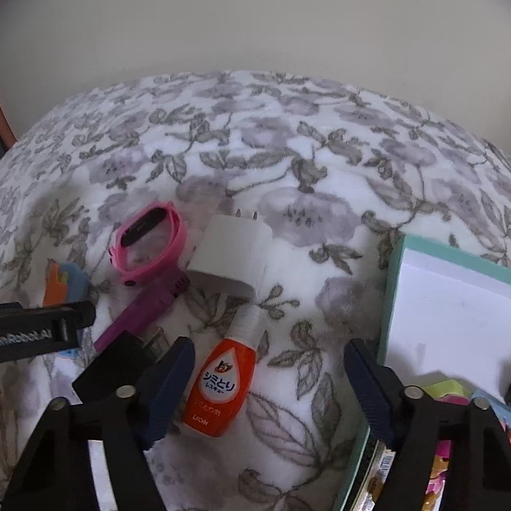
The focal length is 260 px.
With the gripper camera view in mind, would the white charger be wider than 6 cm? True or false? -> false
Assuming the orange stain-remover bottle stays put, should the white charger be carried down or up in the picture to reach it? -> down
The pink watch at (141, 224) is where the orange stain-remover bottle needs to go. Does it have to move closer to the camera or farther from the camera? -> farther
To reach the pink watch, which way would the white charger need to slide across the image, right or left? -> left
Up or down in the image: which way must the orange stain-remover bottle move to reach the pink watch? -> up
